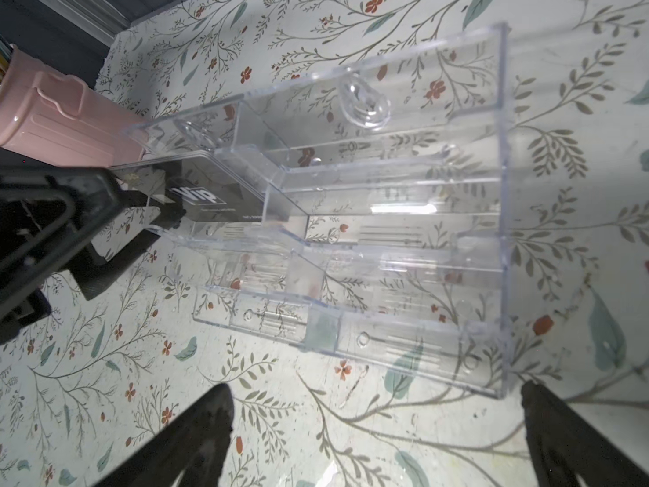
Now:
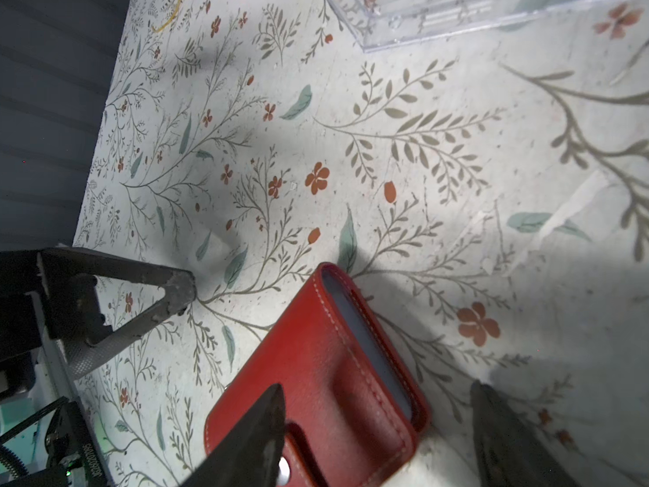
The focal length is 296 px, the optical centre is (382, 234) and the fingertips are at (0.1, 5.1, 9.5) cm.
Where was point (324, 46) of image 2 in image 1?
[207, 310]
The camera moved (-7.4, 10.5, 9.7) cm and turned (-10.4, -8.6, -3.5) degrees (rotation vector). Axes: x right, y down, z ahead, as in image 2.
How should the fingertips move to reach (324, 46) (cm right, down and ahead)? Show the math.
Same point in image 1: (207, 310)
Lens distortion: small, but non-square pixels can throw off triangulation
Depth by eye ≈ 17.1 cm
Right of the camera ≈ -3.4 cm
Down from the camera ≈ -10.1 cm
Offset = (right, down, depth) - fingertips = (-3.4, -10.1, 17.1) - (0.1, 5.1, 9.5) = (-3.5, -15.2, 7.6) cm
Would closing now pinch that exact spot? no
